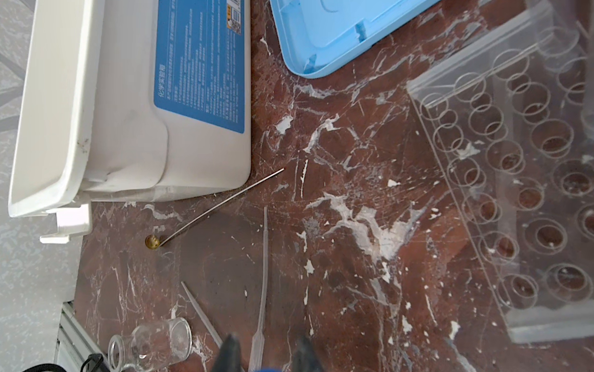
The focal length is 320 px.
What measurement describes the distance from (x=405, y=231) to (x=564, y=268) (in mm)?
79

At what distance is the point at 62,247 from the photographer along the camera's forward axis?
0.68m

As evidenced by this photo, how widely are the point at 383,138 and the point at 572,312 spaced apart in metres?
0.14

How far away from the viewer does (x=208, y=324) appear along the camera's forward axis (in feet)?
1.15

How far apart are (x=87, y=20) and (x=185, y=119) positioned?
0.312ft

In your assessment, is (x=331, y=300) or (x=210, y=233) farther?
(x=210, y=233)

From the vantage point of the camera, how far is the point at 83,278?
62.1 centimetres

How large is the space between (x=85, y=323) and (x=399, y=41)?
2.224ft

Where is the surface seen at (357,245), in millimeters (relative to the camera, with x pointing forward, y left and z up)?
(252, -44, -40)

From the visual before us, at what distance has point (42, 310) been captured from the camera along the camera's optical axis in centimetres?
65.8

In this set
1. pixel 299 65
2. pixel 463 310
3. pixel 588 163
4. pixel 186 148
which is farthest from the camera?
pixel 299 65

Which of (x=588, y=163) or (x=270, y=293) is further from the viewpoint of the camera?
(x=270, y=293)

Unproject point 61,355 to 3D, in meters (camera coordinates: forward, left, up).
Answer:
(0.653, 0.497, -0.334)

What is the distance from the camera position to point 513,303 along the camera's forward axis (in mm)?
191

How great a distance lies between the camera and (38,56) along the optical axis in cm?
34.7

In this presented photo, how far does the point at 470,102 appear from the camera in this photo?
20.9 centimetres

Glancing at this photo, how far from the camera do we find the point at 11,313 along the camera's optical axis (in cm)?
61.8
